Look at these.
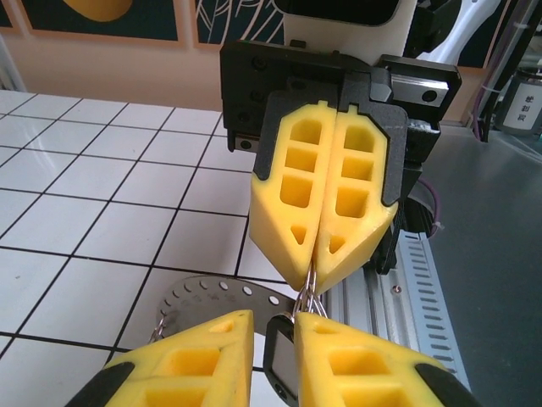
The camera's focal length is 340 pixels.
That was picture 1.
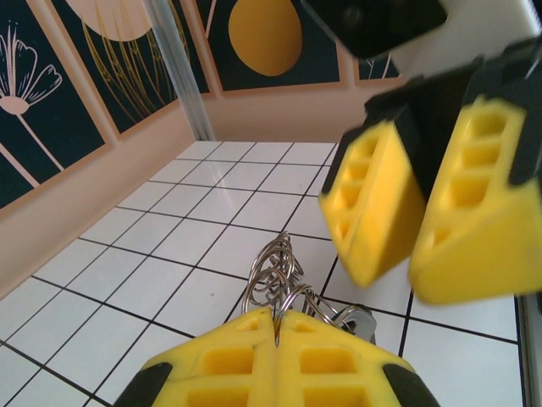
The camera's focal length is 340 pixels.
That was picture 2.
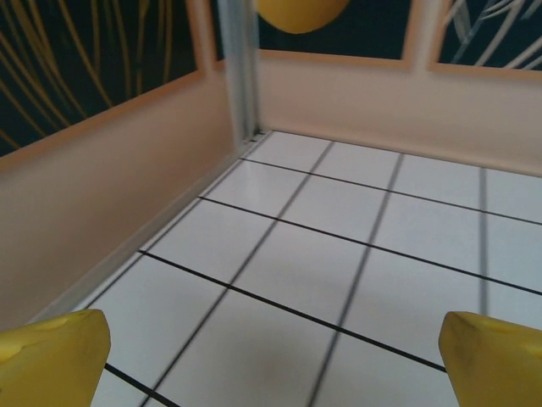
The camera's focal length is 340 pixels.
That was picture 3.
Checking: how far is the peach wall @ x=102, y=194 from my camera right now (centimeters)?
35.8 centimeters

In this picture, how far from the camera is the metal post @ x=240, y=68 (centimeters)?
52.5 centimeters

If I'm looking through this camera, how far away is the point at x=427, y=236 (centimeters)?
33.3 centimeters

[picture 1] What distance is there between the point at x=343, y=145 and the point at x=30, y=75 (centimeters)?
89.0 centimeters

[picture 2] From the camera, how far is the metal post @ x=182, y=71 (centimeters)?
85.0 centimeters

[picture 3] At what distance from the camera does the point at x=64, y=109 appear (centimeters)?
31.1 centimeters

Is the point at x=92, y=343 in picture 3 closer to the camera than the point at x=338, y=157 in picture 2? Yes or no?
Yes

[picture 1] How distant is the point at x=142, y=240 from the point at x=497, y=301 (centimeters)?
42.8 centimeters

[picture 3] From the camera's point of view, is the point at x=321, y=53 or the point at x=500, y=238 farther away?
The point at x=321, y=53

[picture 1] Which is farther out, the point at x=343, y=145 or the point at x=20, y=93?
The point at x=20, y=93

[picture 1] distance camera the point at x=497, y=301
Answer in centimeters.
37.9 centimeters

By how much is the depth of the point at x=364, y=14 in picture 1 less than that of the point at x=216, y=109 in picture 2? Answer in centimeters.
78.2 centimeters

